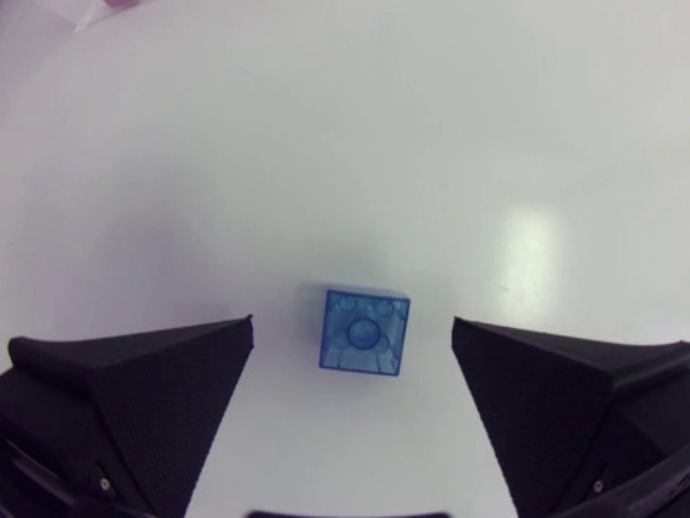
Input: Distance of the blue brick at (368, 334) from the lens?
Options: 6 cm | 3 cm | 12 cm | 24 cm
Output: 12 cm
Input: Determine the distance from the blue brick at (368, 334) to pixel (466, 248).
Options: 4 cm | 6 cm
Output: 6 cm
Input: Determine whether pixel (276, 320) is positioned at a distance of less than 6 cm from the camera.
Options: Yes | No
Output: No
